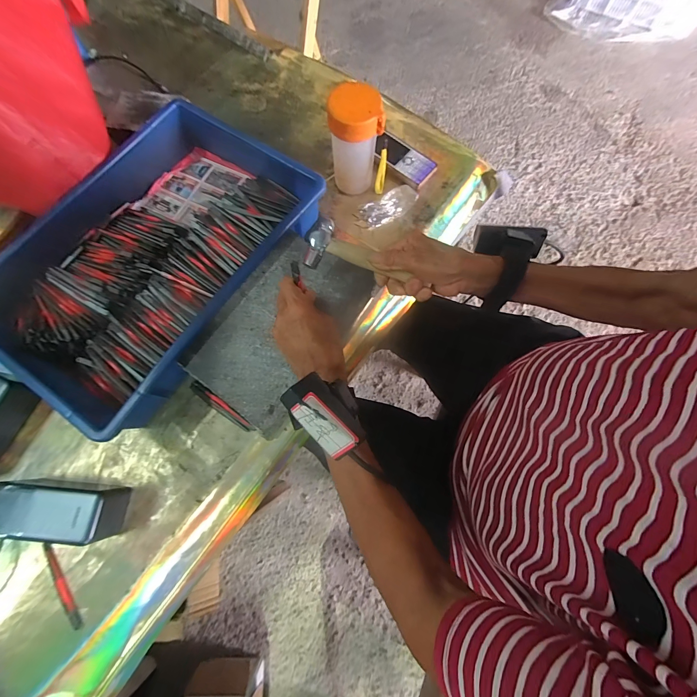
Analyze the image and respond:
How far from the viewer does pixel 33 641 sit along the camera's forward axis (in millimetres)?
340

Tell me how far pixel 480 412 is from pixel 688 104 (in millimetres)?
1795

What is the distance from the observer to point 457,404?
0.500 metres

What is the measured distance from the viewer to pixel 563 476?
227 millimetres

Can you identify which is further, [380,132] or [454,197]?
[454,197]

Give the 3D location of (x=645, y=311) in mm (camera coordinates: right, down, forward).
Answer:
(288, -36, 304)

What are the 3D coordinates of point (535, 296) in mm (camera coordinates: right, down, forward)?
(198, -55, 332)

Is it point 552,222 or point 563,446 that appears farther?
point 552,222

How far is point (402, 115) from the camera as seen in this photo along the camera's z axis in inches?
21.38

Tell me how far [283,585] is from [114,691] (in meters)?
0.503

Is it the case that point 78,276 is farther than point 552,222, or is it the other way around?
point 552,222

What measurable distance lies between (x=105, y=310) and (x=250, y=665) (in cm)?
83.6

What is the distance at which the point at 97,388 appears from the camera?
40.3 cm

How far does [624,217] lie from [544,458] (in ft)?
4.300

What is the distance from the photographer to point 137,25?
24.58 inches

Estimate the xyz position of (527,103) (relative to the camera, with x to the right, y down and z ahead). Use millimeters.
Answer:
(731, -999, 1279)

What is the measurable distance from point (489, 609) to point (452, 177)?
1.830 feet

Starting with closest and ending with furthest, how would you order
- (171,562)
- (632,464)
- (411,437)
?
1. (632,464)
2. (171,562)
3. (411,437)

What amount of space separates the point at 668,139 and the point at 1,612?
2103mm

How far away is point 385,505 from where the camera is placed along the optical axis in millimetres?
262

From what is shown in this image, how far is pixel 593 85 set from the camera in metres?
1.300

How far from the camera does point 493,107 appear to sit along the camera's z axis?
127.8 centimetres

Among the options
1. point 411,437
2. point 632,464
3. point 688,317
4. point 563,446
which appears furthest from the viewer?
point 411,437
